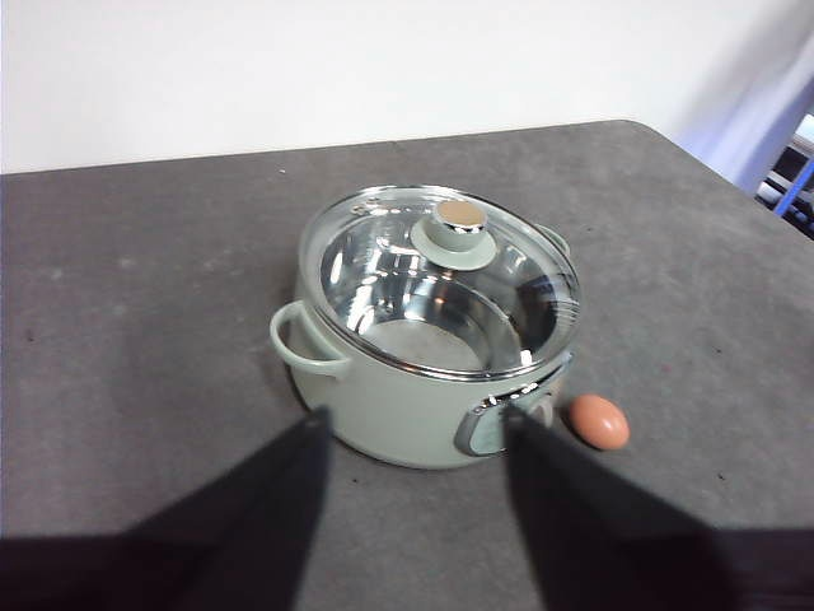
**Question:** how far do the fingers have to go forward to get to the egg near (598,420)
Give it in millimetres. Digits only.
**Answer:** 338

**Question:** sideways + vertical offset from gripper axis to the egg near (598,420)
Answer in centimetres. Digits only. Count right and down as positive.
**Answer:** (16, 21)

